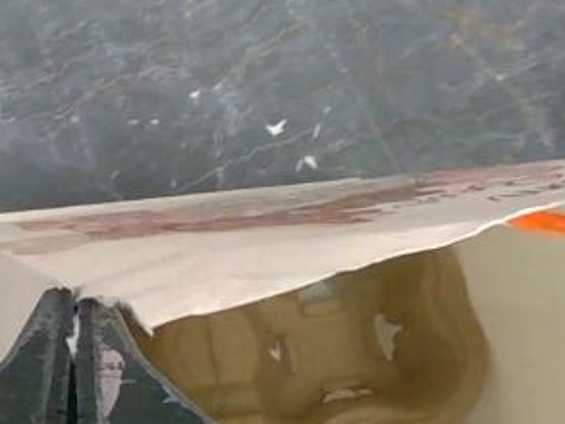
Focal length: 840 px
- range to pixel (500, 126): 49.9 cm
- range to pixel (365, 33): 47.5 cm
- range to pixel (562, 49): 52.5 cm
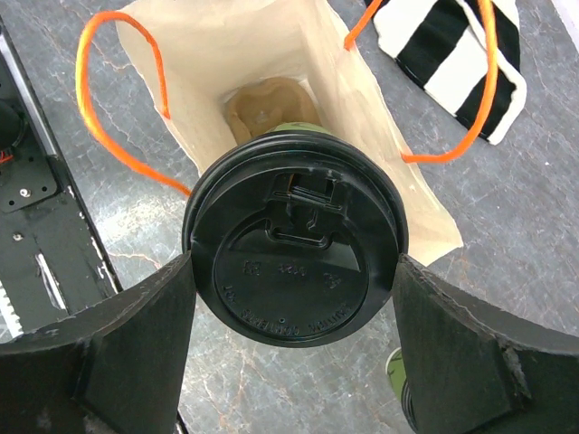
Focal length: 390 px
- range to pixel (419, 84): 52.2 cm
- range to pixel (358, 300): 14.9 cm
- range to pixel (407, 310): 12.4 cm
